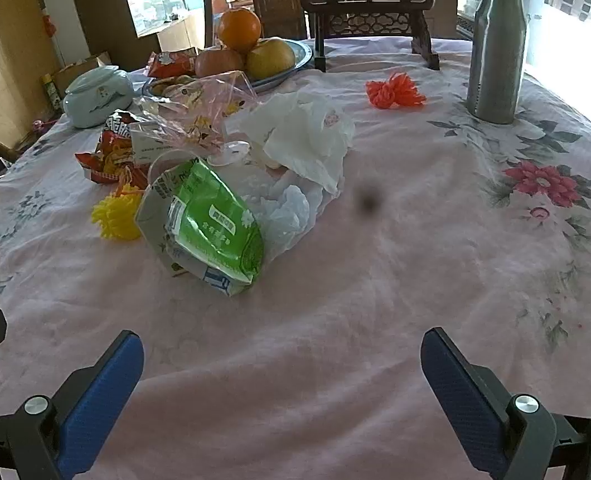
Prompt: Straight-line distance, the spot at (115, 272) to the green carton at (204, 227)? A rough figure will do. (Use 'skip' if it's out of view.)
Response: ~11 centimetres

